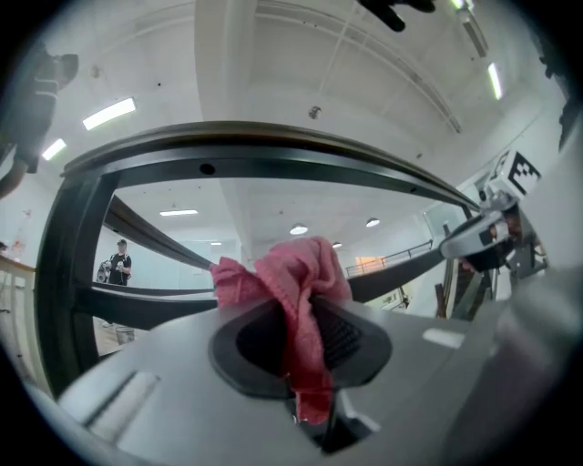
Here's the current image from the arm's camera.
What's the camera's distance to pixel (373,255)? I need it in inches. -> 230.1
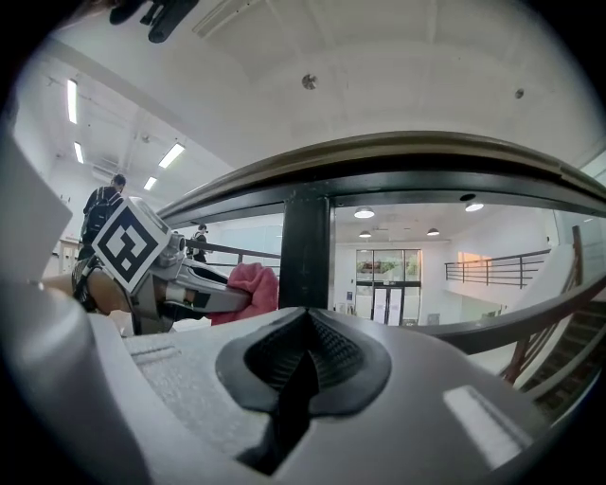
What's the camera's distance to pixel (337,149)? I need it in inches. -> 5.7
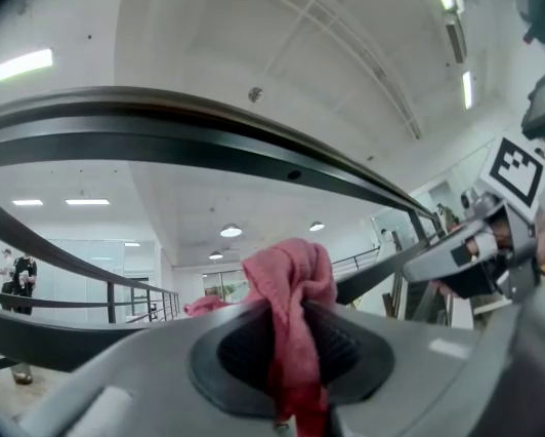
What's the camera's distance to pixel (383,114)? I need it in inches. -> 97.4
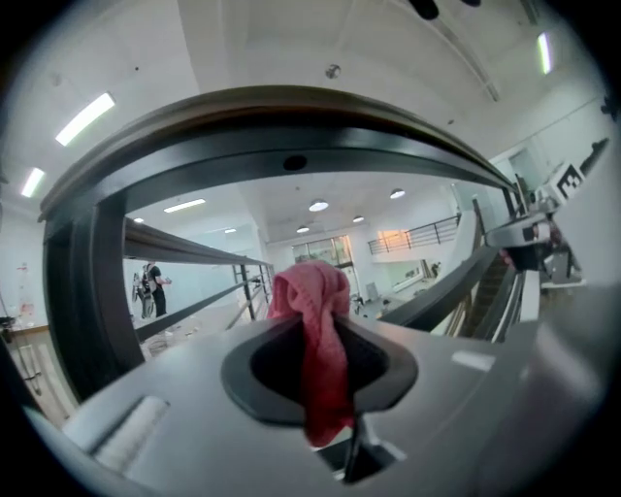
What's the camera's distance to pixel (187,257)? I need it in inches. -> 16.0
